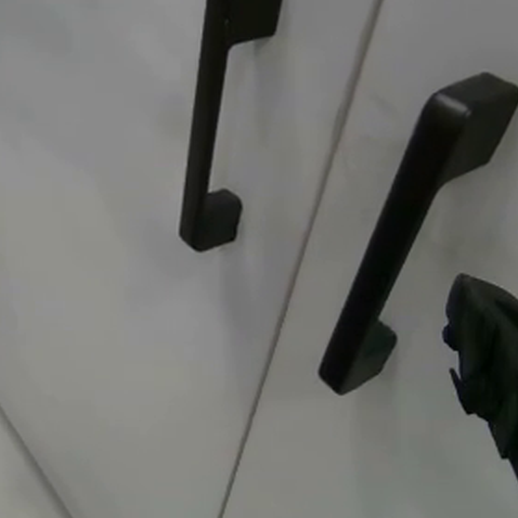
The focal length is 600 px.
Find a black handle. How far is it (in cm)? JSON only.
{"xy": [466, 114], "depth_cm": 12.3}
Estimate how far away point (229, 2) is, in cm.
16.8
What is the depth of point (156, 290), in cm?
32.2
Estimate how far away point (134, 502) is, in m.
0.497
